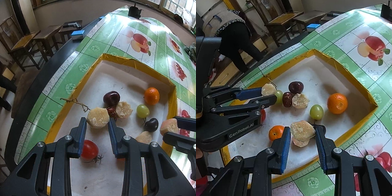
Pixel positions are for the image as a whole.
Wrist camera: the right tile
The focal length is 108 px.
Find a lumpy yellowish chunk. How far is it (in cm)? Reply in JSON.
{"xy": [302, 131], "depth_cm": 11.4}
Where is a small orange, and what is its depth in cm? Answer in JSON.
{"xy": [276, 133], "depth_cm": 17.4}
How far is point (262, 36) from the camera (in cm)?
158.1
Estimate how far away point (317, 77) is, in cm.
22.7
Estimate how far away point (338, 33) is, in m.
0.24
